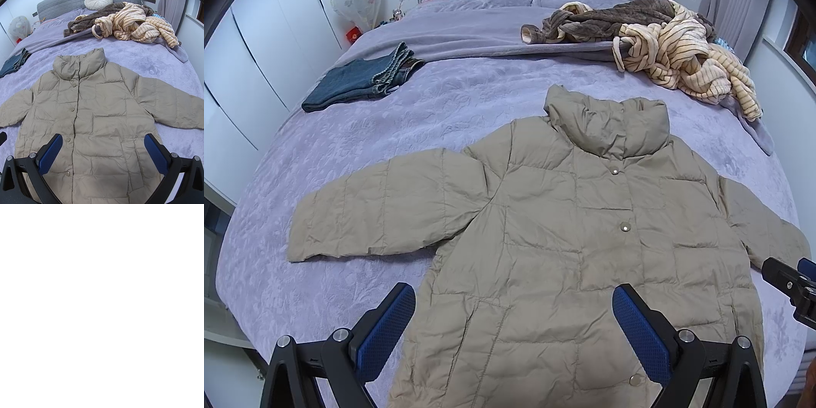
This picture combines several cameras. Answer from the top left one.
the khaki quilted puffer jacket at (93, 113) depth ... 29.9cm
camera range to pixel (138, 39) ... 46.8cm
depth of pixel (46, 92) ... 36.0cm
